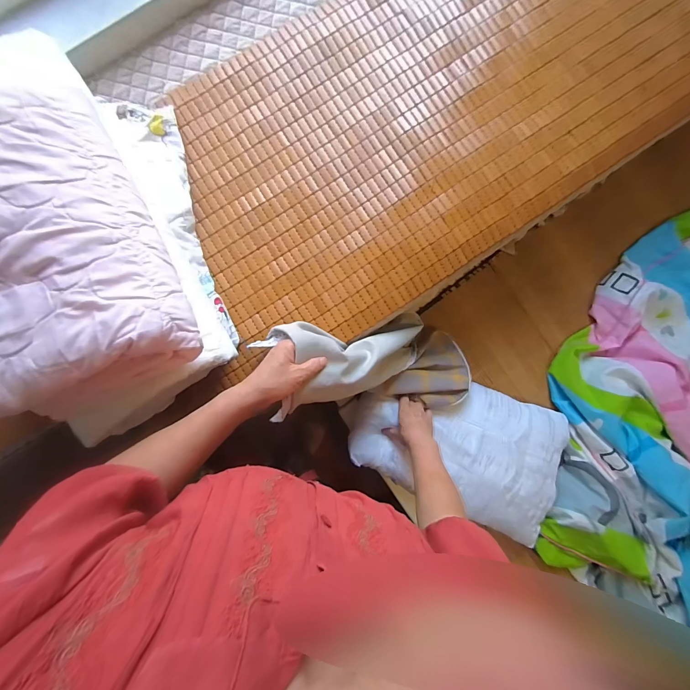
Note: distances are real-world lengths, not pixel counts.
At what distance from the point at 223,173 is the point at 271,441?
0.56 m

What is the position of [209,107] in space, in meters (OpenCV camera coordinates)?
(-0.252, -0.441, 0.623)

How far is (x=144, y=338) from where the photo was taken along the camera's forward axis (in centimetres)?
38.4

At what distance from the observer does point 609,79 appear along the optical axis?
0.65 metres

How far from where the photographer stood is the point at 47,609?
0.590 ft

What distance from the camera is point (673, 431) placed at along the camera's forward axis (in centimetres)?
80.9

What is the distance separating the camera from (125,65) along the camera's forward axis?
620 millimetres

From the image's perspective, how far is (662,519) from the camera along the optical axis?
2.575 ft

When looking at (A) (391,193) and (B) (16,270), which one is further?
(A) (391,193)

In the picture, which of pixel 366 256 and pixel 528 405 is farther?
pixel 528 405

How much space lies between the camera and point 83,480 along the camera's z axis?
0.33 m

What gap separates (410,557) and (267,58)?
0.83 metres

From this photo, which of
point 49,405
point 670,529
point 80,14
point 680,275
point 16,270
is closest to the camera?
point 16,270

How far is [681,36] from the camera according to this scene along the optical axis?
0.65 m

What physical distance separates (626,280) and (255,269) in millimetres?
919

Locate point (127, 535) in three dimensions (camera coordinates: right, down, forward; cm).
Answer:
(-16.1, 14.1, 24.8)

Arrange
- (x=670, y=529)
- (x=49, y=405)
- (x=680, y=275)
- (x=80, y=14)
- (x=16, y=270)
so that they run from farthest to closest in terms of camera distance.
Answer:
(x=680, y=275)
(x=670, y=529)
(x=80, y=14)
(x=49, y=405)
(x=16, y=270)

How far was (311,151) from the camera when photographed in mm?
630

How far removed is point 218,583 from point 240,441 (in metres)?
0.52

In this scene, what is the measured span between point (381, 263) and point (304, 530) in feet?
1.52

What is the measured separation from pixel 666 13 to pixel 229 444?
47.96 inches

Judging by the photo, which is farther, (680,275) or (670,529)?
(680,275)

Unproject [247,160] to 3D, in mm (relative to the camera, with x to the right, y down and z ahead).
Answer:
(-182, -345, 626)
